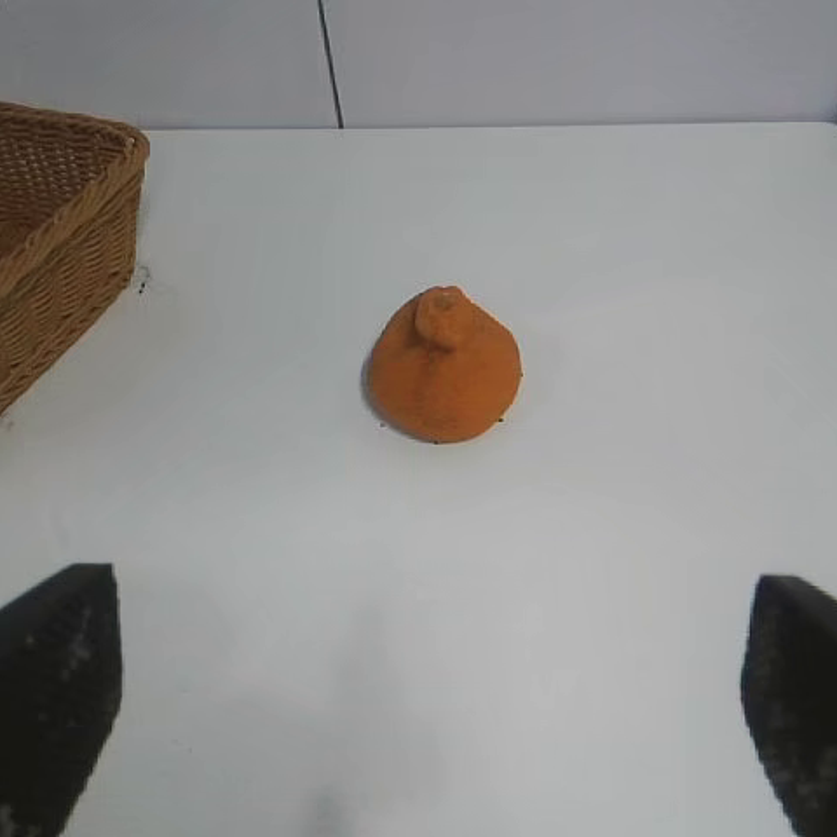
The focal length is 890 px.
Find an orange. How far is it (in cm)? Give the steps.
Location: (445, 367)
Edge pixels: (396, 430), (491, 314)
Apparent size = √((491 - 396)² + (430 - 314)²) = 150 px
Real size ≈ 7.9 cm
Depth = focal length · real size / apparent size = 890 · 7.9 / 150 = 46.9 cm
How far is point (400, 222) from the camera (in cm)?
60.6
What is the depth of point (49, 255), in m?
0.470
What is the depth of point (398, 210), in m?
0.616
